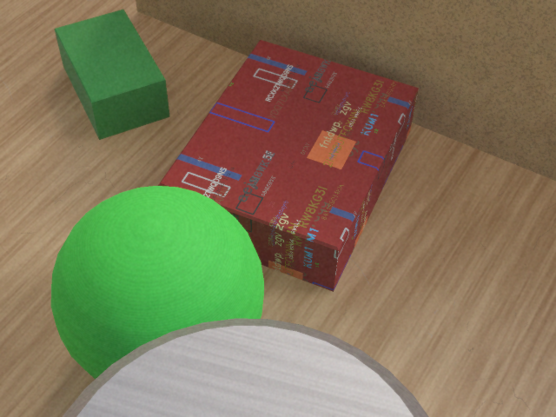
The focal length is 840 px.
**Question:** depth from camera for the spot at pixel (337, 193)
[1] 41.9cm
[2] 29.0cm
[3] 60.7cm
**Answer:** 2

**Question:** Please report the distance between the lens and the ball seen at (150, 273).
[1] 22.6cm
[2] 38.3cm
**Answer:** 1

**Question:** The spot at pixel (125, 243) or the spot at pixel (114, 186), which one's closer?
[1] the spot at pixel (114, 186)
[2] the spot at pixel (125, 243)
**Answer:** 2

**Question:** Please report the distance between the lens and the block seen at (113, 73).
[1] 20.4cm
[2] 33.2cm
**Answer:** 2

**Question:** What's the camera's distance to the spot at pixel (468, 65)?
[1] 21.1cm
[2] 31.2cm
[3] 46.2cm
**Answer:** 2

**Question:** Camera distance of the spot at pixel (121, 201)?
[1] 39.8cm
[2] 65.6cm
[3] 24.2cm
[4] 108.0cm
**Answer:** 3

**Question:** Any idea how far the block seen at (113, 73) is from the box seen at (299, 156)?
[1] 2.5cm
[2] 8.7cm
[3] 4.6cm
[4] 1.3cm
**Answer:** 2

